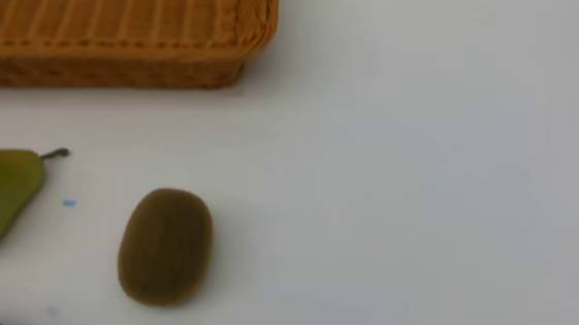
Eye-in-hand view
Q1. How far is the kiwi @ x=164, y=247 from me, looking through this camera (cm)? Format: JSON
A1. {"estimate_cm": 39}

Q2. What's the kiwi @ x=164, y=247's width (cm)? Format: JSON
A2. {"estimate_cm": 6}

